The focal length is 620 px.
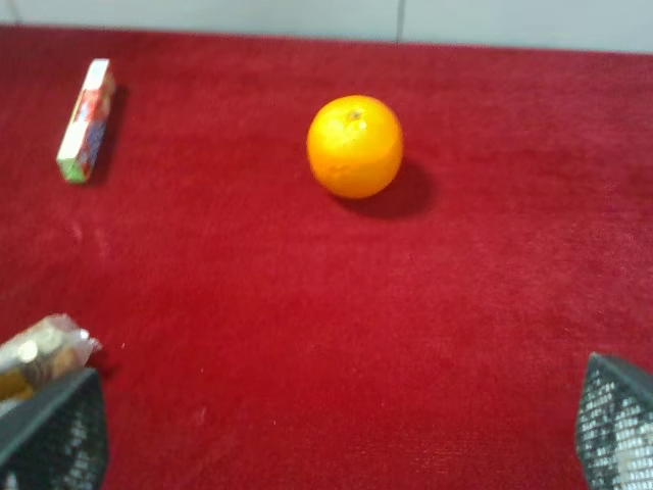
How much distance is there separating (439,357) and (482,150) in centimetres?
20.5

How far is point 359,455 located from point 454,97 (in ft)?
1.13

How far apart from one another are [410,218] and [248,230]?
0.13 m

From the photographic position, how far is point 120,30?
0.64 metres

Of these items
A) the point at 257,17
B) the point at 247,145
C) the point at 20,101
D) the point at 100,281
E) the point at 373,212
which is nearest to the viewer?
the point at 100,281

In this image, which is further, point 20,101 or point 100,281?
point 20,101

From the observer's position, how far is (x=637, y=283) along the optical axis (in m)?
0.46

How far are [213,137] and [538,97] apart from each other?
29.9cm

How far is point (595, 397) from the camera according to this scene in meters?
0.11

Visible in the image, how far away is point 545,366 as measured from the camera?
0.41 m

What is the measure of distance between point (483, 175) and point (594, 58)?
20.4 cm

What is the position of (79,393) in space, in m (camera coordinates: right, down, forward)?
(-0.040, 0.024, 0.101)

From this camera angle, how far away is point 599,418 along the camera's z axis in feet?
0.36

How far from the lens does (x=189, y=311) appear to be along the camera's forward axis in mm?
440

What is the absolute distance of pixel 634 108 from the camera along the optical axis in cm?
57.0

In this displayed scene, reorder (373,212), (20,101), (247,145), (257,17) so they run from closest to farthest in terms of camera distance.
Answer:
(373,212), (247,145), (20,101), (257,17)

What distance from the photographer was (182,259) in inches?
18.40

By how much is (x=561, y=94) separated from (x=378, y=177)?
0.23 metres

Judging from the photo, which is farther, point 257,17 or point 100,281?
point 257,17

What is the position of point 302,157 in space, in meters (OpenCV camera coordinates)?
(-0.023, -0.075, 0.532)

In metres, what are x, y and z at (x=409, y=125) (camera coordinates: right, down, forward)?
(0.072, -0.108, 0.557)

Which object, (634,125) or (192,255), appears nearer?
(192,255)

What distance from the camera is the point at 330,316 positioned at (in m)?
0.44
